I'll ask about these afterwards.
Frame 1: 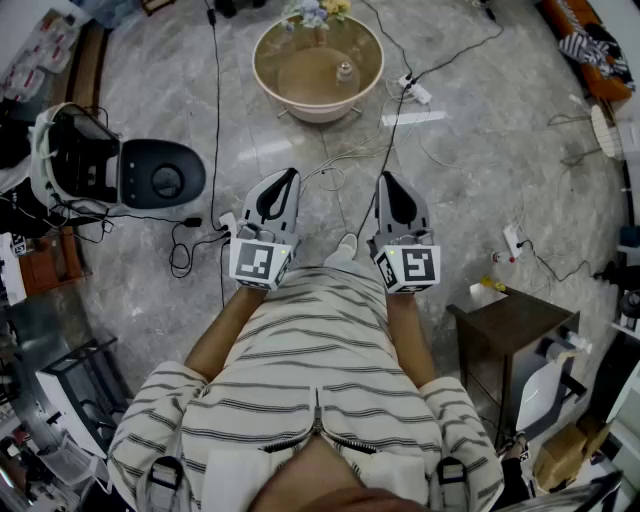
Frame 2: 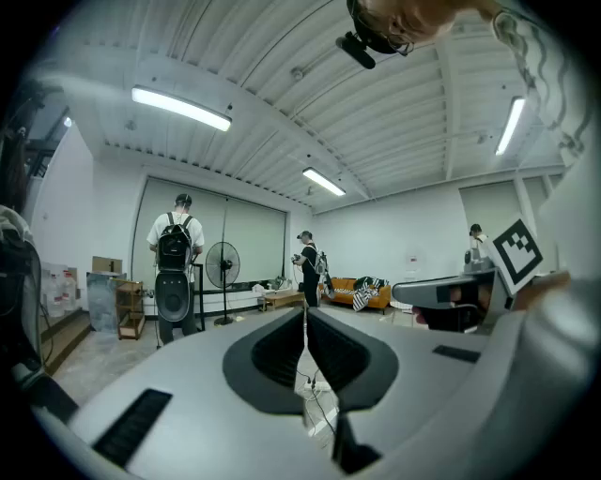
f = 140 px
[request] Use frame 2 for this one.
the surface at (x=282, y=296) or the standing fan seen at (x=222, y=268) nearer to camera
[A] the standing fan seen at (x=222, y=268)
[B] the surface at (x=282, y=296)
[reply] A
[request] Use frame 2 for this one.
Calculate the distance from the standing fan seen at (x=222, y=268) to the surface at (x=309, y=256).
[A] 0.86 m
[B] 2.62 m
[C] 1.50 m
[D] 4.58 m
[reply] C
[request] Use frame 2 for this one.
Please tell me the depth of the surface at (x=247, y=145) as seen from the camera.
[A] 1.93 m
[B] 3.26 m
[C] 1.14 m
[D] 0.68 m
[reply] A
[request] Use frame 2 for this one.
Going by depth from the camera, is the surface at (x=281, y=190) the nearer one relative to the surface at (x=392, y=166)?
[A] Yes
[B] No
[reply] B
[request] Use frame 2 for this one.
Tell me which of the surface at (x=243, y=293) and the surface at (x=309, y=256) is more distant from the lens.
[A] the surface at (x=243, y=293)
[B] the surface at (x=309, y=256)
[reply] A
